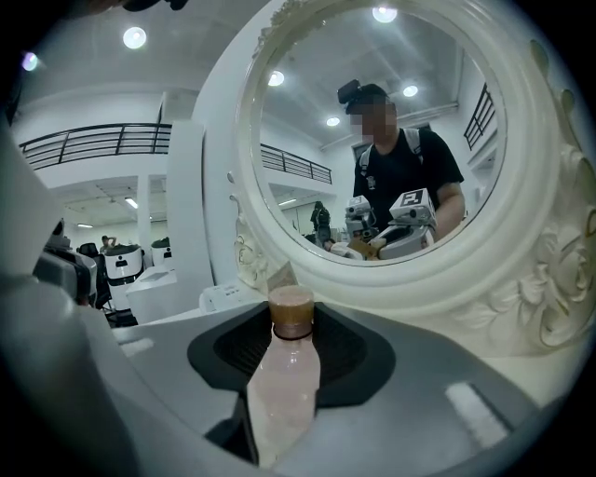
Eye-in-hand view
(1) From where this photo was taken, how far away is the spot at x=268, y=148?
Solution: Roughly 321.1 cm.
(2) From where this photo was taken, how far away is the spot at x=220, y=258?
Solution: Roughly 71.2 cm.
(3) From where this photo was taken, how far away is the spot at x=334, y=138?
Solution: Roughly 386.3 cm.
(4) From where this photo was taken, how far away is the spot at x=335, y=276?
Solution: Roughly 16.6 cm.
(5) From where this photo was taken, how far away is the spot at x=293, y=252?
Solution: Roughly 21.8 cm.
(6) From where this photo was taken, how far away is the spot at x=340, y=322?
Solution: Roughly 6.8 cm.
